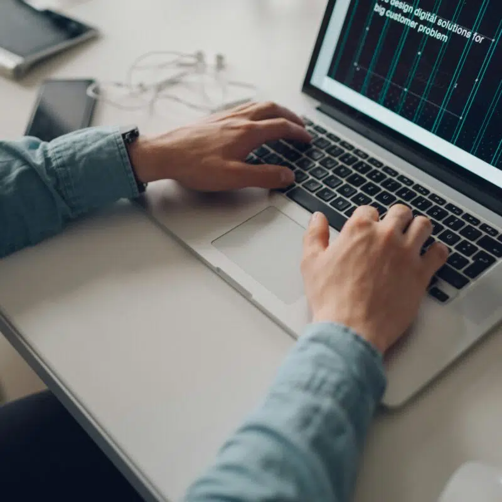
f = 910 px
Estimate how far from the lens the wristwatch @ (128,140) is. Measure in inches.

The depth is 36.8 inches.

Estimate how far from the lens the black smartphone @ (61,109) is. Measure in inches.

The depth is 41.1 inches.

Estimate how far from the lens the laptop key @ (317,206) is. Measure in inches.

The depth is 36.0 inches.

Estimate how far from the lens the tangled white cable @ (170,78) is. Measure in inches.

The depth is 43.5 inches.

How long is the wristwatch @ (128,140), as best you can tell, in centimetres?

It's about 7.1 centimetres long.

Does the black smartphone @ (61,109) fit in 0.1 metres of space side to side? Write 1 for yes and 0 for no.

1

